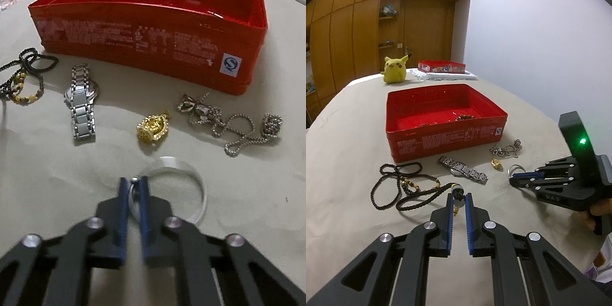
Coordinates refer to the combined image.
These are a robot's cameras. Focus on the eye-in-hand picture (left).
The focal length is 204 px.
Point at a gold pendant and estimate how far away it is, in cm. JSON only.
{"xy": [154, 129], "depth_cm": 14.2}
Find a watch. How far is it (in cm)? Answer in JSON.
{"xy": [83, 103], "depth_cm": 16.0}
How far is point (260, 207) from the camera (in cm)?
10.8
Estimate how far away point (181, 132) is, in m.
0.145
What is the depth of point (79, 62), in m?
0.205
